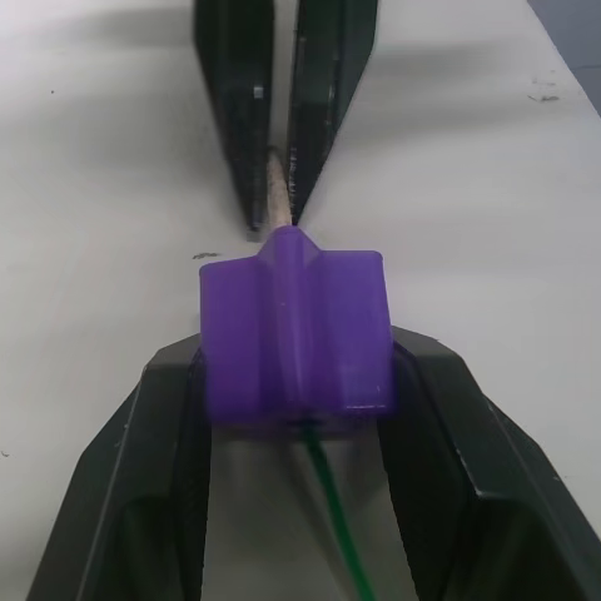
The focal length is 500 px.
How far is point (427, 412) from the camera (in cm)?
6.6
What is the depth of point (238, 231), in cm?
11.4
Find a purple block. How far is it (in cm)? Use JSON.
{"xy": [298, 343], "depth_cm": 7.4}
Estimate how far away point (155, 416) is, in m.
0.067
